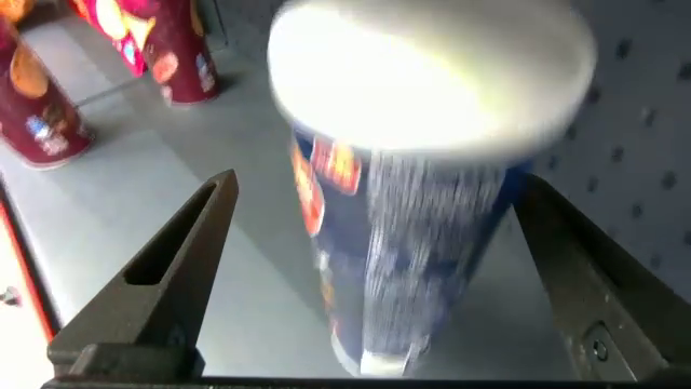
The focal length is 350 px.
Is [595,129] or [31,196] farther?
[31,196]

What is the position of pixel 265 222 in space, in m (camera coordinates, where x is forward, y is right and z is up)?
(0.295, -0.066, -0.022)

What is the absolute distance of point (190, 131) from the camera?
365 mm

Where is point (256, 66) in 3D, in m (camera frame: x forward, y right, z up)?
(0.440, -0.110, 0.161)

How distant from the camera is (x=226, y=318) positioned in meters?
0.243

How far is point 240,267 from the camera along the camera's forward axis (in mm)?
268

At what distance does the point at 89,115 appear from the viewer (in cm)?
38.1

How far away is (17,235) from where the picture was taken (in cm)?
28.2

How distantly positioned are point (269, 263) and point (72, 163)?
0.224 metres

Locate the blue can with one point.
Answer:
(420, 216)

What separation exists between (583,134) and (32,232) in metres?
0.401

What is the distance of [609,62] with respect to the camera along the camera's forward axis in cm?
17.7

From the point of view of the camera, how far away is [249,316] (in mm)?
245

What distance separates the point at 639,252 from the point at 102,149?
0.443m

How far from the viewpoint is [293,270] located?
0.267 meters

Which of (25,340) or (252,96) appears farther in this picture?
(252,96)

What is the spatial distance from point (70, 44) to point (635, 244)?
66.5 cm

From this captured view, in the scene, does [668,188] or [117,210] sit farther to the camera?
[117,210]
